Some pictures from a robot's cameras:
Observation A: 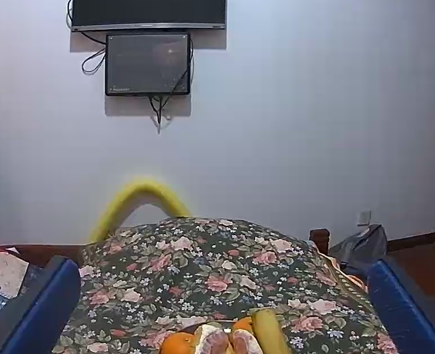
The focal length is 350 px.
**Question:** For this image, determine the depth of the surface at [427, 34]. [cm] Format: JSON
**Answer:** {"value_cm": 176}

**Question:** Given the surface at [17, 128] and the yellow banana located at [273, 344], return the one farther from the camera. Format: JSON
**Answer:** {"value": "surface at [17, 128]"}

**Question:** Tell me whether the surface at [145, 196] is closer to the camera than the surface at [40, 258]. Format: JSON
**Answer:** {"value": false}

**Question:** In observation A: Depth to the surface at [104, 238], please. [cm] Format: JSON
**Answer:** {"value_cm": 172}

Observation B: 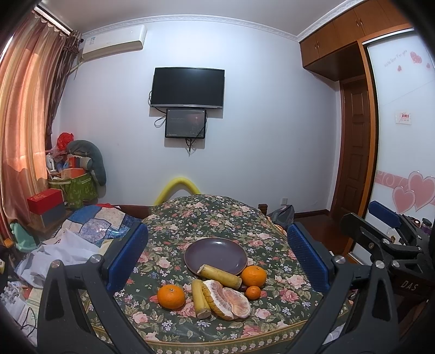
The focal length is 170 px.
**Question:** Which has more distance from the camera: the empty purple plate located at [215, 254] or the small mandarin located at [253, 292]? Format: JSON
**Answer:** {"value": "empty purple plate"}

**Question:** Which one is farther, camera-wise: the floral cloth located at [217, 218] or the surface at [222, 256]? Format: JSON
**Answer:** {"value": "floral cloth located at [217, 218]"}

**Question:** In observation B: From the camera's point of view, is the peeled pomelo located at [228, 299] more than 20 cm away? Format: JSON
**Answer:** {"value": true}

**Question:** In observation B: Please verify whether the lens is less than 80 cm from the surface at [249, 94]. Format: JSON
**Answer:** {"value": false}

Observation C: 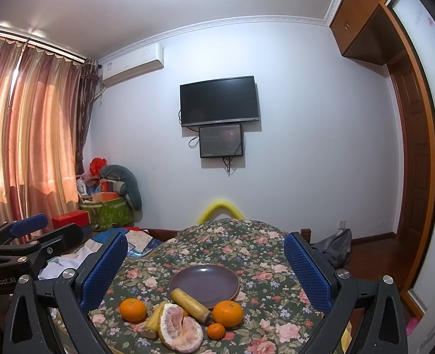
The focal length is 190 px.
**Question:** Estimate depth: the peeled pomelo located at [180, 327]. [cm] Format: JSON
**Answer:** {"value_cm": 28}

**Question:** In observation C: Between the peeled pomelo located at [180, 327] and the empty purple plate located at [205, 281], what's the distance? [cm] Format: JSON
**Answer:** {"value_cm": 21}

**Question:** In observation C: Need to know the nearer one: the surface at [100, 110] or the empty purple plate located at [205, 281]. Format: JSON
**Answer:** {"value": "empty purple plate located at [205, 281]"}

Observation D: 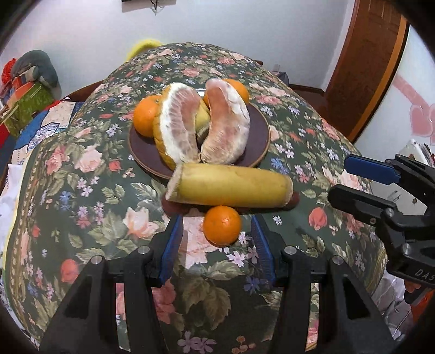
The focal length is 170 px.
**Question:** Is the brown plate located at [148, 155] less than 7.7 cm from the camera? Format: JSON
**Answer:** {"value": false}

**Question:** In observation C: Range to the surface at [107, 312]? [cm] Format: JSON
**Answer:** {"value_cm": 30}

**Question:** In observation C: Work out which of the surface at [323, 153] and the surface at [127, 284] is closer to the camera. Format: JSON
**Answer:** {"value": "surface at [127, 284]"}

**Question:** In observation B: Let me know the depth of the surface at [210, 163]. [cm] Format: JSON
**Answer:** {"value_cm": 175}

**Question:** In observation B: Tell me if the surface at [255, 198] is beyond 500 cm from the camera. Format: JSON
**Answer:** {"value": false}

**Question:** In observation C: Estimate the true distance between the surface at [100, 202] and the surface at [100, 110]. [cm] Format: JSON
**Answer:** {"value_cm": 126}

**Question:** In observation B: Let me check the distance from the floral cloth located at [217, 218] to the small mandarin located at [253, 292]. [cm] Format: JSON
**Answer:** {"value_cm": 48}

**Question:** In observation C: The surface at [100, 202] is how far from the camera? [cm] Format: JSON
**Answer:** {"value_cm": 154}

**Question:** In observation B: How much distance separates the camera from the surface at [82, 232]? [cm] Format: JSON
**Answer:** {"value_cm": 69}

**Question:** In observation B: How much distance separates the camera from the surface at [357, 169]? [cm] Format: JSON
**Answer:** {"value_cm": 160}

